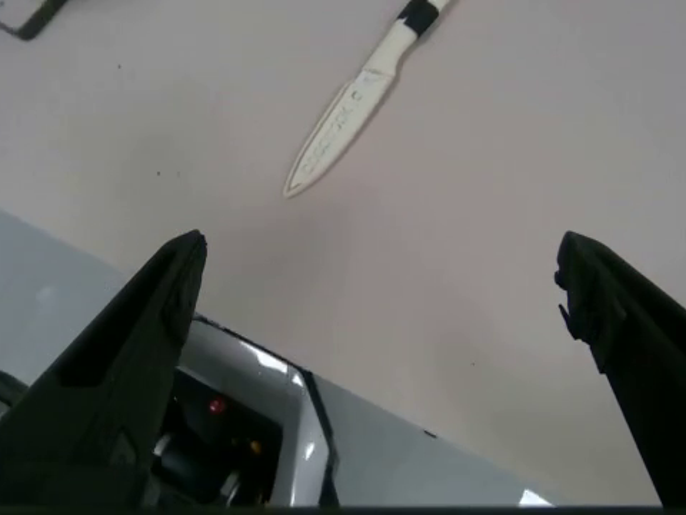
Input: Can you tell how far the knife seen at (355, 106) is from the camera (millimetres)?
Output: Approximately 321 mm.
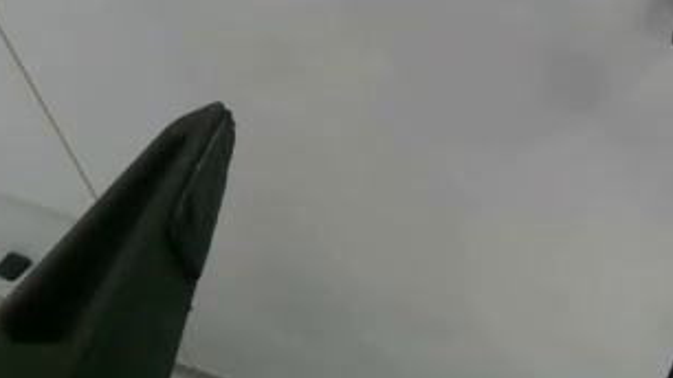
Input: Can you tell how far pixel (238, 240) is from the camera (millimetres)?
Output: Approximately 463 mm.
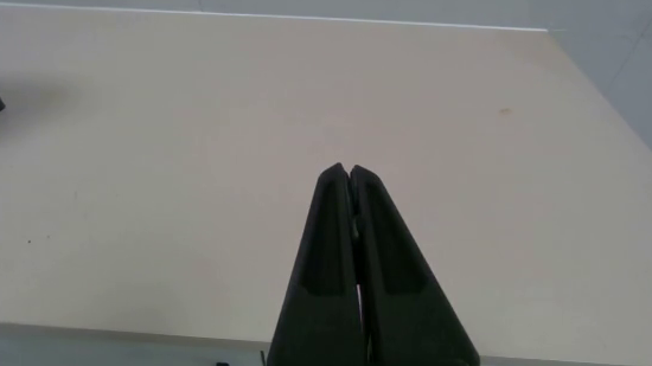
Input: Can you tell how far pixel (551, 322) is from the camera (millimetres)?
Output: Approximately 304 mm.
